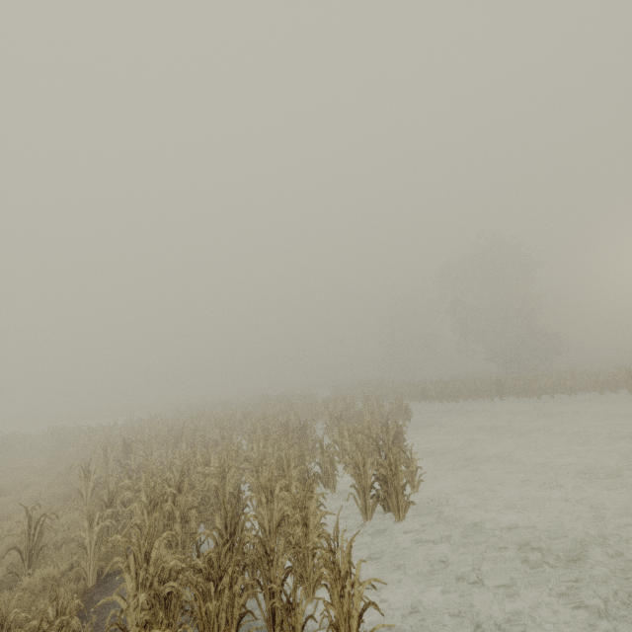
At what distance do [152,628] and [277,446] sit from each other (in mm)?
8153

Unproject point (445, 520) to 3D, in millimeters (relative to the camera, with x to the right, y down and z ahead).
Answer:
(3201, 5051, 7789)

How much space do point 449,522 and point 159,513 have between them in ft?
21.7

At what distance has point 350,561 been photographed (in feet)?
13.2

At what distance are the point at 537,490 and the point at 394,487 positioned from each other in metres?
4.64

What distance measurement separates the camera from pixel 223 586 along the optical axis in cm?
391

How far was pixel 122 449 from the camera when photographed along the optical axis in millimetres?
12609

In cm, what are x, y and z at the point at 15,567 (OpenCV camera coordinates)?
(-582, 486, 611)

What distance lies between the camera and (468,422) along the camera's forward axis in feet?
61.4

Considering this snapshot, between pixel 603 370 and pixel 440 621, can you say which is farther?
pixel 603 370

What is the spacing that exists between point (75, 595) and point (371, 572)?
5.20 m

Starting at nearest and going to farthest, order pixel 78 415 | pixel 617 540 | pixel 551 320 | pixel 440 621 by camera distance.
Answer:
pixel 440 621
pixel 617 540
pixel 78 415
pixel 551 320

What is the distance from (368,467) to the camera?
26.1 feet

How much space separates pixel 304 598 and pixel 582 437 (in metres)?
14.1

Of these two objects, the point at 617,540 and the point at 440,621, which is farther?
the point at 617,540

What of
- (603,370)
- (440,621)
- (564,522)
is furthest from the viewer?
(603,370)

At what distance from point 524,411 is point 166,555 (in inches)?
867

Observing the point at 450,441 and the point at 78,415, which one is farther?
the point at 78,415

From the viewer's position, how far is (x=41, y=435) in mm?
22766

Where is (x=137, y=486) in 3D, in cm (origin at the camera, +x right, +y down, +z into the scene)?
(-413, 395, 733)
